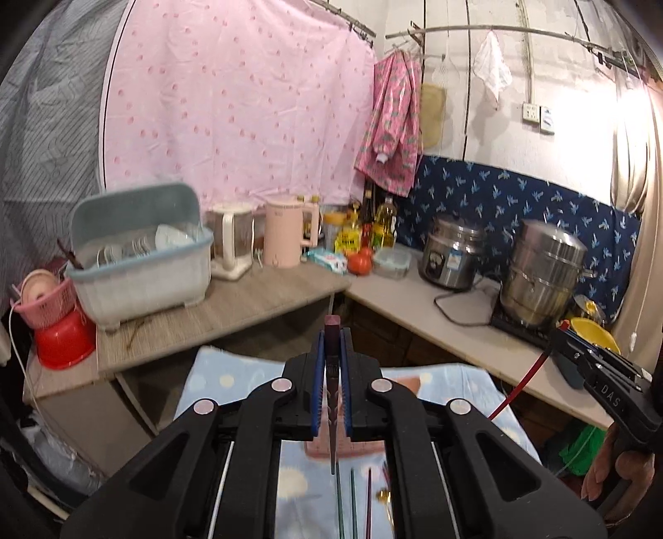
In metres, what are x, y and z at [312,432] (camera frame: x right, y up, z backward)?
(-0.006, -0.047, -0.063)

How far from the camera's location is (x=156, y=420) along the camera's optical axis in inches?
22.60

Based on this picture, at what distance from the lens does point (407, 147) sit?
1.100 m

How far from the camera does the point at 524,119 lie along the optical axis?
2.603 feet

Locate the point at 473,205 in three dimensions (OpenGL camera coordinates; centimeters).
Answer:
(65.8, 29.8, -102.9)

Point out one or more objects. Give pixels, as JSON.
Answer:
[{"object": "dark purple chopstick", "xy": [332, 397]}]

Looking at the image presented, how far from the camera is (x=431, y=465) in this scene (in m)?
0.041

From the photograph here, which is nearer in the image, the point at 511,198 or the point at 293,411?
the point at 293,411

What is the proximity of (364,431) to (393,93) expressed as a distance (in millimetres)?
1317

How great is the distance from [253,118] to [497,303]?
1.108 m

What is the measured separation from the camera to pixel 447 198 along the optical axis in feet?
3.682

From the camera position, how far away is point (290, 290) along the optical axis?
2.549 feet

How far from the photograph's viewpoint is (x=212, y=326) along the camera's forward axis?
0.568 m

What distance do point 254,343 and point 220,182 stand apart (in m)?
0.657

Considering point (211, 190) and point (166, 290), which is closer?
point (166, 290)

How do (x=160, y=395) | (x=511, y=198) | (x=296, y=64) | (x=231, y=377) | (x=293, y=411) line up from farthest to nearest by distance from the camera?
(x=511, y=198) > (x=296, y=64) > (x=160, y=395) > (x=231, y=377) > (x=293, y=411)

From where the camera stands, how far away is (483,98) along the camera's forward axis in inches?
35.45

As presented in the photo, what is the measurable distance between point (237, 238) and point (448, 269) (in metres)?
0.773
